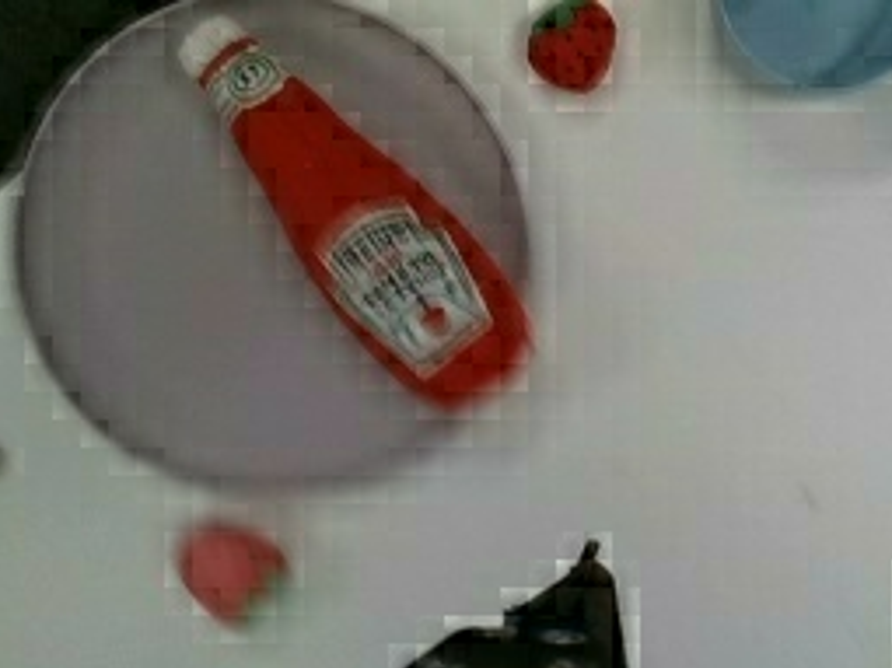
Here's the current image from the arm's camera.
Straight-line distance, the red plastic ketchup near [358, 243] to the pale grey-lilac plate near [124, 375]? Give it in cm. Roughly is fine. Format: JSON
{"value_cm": 14}
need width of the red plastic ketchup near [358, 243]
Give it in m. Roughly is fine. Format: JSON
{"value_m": 0.06}
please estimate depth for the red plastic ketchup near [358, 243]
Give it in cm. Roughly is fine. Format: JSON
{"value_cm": 50}
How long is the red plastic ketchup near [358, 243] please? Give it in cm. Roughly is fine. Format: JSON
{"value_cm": 21}
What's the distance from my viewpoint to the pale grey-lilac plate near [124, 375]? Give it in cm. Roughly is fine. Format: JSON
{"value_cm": 53}
